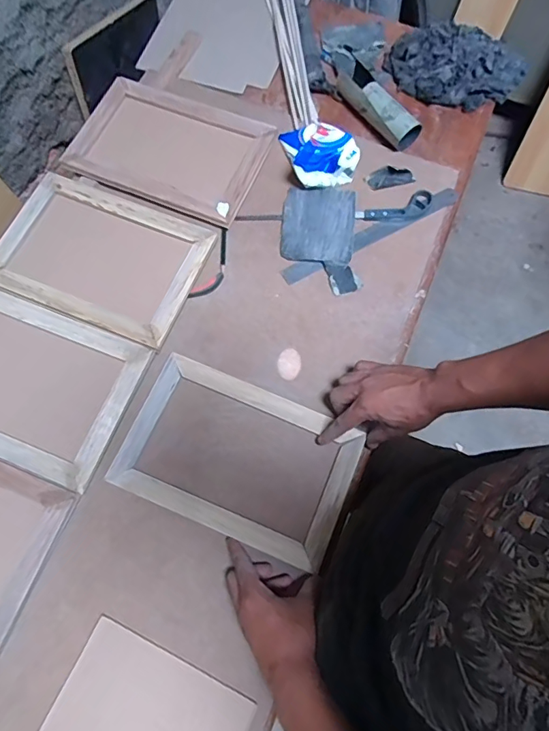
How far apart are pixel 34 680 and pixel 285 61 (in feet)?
3.319

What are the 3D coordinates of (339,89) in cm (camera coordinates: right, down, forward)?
(11.5, -48.8, 82.4)

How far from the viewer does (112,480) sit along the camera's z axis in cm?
60.3

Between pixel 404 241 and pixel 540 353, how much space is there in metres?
0.348

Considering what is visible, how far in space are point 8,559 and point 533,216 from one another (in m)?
1.802

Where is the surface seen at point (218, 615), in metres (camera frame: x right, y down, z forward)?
(-0.067, 0.300, 0.559)

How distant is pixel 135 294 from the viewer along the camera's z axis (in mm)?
742

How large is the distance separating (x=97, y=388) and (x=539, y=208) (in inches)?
64.67

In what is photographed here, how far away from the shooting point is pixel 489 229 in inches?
64.23

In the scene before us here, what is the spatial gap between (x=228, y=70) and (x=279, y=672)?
3.794ft

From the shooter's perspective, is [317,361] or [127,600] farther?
[317,361]

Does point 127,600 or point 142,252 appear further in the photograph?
point 142,252

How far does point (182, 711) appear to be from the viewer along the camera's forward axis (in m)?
0.534

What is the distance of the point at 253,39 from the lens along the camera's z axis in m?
1.035

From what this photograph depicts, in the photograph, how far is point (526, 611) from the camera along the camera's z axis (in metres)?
0.262

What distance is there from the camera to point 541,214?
1633 mm

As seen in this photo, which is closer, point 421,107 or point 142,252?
point 142,252

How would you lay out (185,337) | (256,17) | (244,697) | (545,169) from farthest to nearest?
(545,169) > (256,17) > (185,337) > (244,697)

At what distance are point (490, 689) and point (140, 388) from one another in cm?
51.3

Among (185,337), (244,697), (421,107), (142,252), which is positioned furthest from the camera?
(421,107)

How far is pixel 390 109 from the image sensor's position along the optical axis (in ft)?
2.533

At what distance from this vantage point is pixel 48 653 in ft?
1.796

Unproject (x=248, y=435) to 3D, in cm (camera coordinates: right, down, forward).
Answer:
(-3.5, 9.5, 63.8)
